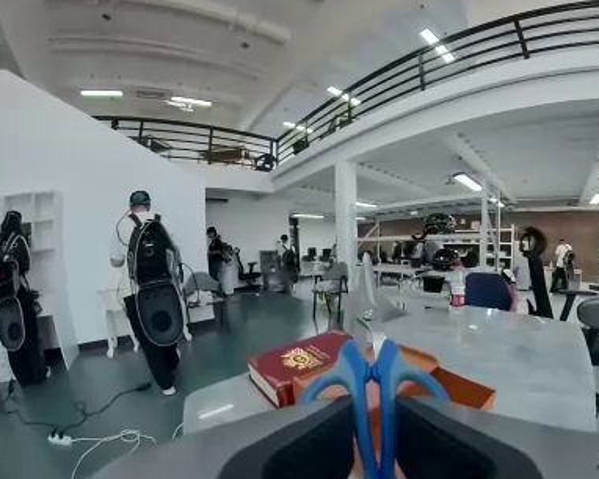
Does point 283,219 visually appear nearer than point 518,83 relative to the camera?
No

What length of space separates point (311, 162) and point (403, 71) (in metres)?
2.03

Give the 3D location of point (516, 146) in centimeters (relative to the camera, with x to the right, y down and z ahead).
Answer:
(306.5, -159.6, 254.4)

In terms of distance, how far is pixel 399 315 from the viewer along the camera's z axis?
47.26 inches

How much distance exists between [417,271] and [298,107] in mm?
6915

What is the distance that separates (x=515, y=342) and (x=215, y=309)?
3.98 meters

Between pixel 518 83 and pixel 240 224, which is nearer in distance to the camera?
pixel 518 83

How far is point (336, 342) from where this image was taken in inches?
22.46

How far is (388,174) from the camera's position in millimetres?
4683

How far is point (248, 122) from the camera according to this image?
7011mm

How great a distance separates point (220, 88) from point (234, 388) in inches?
314.65

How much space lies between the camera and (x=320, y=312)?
365.5 centimetres

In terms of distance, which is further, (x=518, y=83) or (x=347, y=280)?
(x=347, y=280)

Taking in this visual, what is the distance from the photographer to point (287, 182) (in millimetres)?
4854

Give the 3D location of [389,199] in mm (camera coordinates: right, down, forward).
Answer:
(2333, -1130, 6030)

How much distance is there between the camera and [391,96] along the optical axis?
3.27 meters

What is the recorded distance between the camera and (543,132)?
1.98 metres

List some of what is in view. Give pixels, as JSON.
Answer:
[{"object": "blue-handled scissors", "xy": [377, 418]}]
